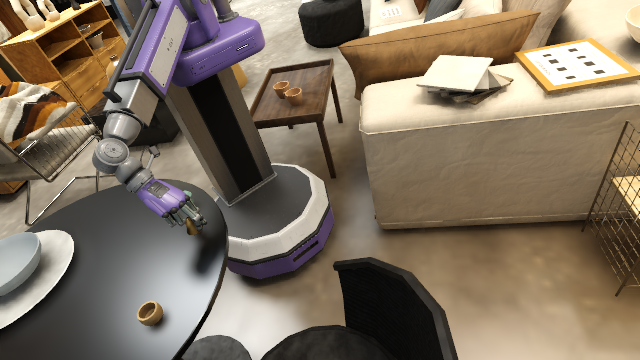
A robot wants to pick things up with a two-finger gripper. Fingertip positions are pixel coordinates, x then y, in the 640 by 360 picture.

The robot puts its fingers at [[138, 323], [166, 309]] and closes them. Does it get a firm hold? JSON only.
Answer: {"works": true}

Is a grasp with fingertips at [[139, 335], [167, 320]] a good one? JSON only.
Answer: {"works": false, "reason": "slips"}

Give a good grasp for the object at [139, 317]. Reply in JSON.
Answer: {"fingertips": [[138, 329], [165, 302]]}

